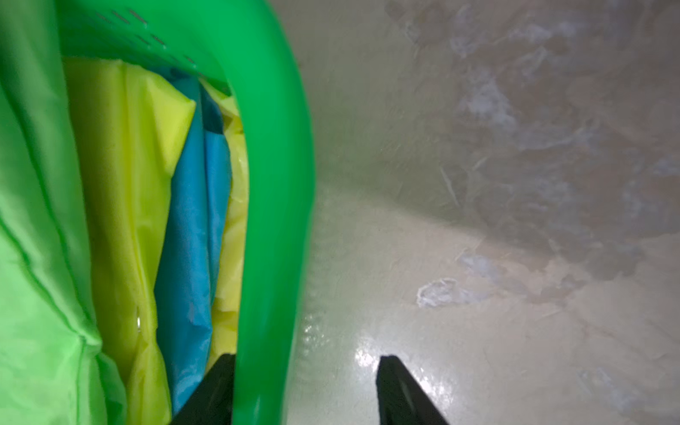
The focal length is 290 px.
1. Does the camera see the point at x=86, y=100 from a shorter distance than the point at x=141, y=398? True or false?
True.
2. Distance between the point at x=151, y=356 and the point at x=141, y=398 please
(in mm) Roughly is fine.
The vector from the point at x=151, y=356 to the point at x=141, y=398 has a length of 17 mm.
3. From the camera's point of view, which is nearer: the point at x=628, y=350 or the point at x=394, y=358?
Measured from the camera, the closer of the point at x=628, y=350 and the point at x=394, y=358 is the point at x=394, y=358.
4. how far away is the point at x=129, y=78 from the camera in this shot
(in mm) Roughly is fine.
From where the picture was taken, the point at x=129, y=78 is about 101 mm away.
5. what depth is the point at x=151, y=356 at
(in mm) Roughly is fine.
The depth of the point at x=151, y=356 is 121 mm.
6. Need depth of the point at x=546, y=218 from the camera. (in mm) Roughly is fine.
The camera sees the point at x=546, y=218 at a depth of 144 mm.
